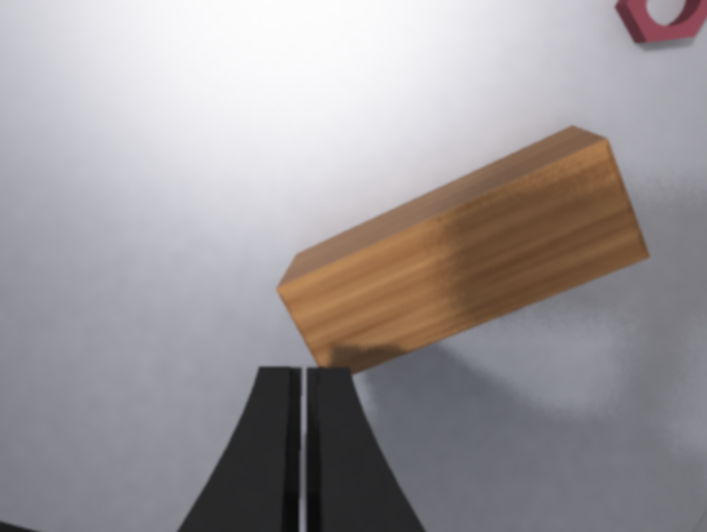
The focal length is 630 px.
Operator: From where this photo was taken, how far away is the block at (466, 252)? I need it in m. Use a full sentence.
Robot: The camera sees the block at (466, 252) at a depth of 0.161 metres.
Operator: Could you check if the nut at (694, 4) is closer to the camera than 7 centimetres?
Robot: no
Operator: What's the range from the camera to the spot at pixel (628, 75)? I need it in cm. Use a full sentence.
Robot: Looking through the camera, the spot at pixel (628, 75) is about 18.1 centimetres away.
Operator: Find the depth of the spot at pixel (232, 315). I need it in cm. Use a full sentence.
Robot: The distance from the camera to the spot at pixel (232, 315) is 21.1 centimetres.
